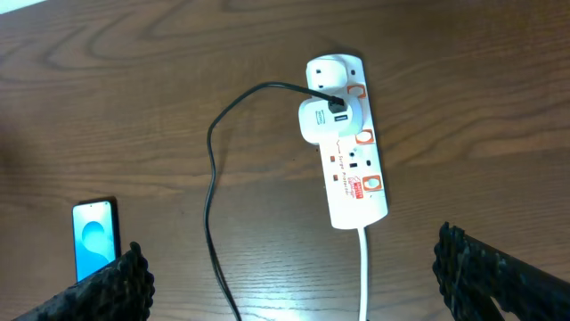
Question: Test item: indicate whether the phone near (95,218) is located left or right of the gripper.
Answer: Left.

Question: What is the projected distance from the fingertips to the phone near (95,218) along the approach direction (cm)? A rough figure will do.
Answer: Approximately 28 centimeters.

